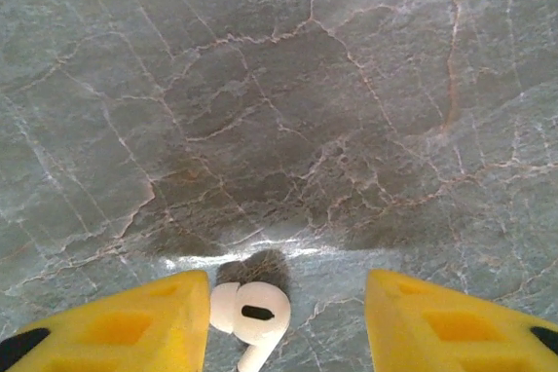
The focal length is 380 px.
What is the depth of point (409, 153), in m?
0.098
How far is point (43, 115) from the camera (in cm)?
9.2
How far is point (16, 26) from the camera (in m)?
0.086
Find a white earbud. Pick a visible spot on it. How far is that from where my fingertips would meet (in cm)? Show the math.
Where the fingertips would meet: at (287, 287), depth ~ 9.3 cm
White earbud: at (253, 312), depth ~ 10.1 cm
Forward = object depth - fingertip depth = 10.1 - 9.3 = 0.8 cm
Right of the fingertips ~ -0.9 cm
Down from the fingertips ~ 0.9 cm
Distance = sqrt(forward**2 + right**2 + down**2) = sqrt(0.8**2 + (-0.9)**2 + 0.9**2) = 1.5 cm
